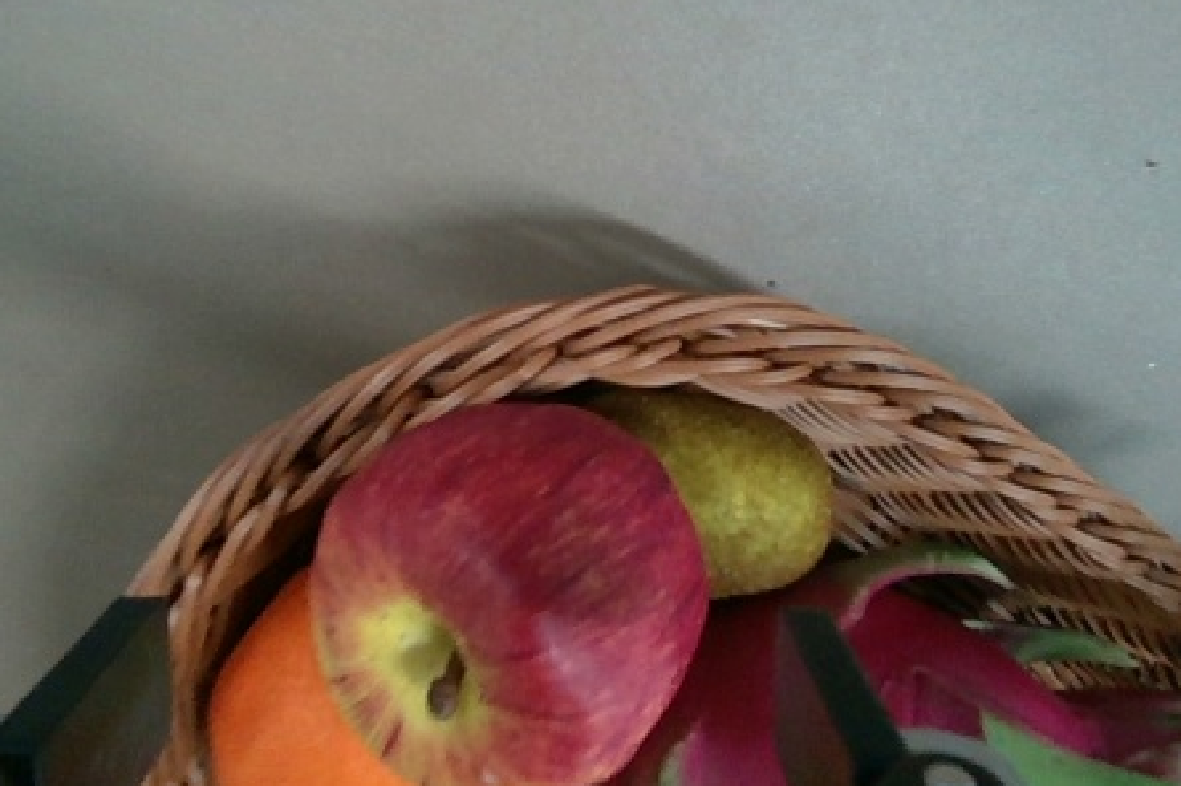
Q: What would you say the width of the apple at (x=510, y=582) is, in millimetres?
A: That'd be about 72 millimetres.
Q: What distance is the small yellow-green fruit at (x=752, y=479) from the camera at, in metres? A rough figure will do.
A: Roughly 0.22 metres.
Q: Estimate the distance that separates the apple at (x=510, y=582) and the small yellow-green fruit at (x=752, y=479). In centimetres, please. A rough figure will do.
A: It comes to 8 centimetres.
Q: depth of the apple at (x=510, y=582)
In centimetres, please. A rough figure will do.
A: It's 16 centimetres away.
